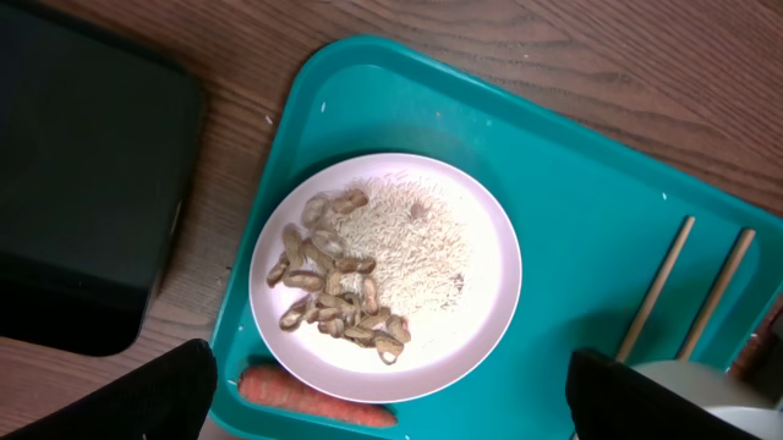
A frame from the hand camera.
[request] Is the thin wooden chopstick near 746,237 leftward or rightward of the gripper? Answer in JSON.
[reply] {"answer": "right"}
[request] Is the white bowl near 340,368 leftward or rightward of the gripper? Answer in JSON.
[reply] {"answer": "left"}
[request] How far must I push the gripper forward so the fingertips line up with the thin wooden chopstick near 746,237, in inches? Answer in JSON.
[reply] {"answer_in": 8.1}
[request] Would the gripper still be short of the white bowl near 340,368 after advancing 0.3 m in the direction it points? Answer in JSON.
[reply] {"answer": false}
